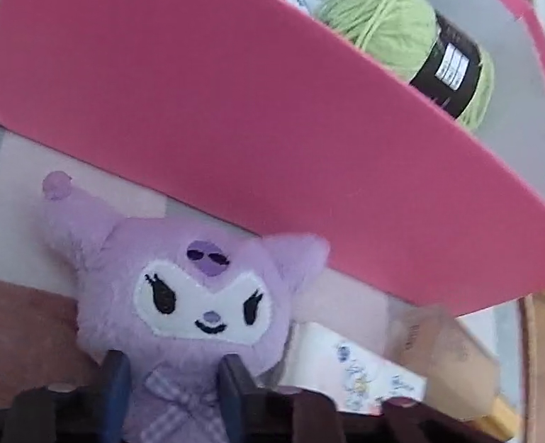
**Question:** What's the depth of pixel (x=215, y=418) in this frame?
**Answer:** About 14.4 centimetres.

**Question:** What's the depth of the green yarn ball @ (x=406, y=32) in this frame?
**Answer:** About 27.4 centimetres.

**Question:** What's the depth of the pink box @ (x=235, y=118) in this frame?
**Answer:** About 16.8 centimetres.

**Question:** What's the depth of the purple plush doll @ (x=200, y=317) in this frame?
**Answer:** About 15.3 centimetres.

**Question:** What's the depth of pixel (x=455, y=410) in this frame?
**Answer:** About 25.8 centimetres.

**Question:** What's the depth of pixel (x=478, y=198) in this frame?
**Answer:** About 19.1 centimetres.

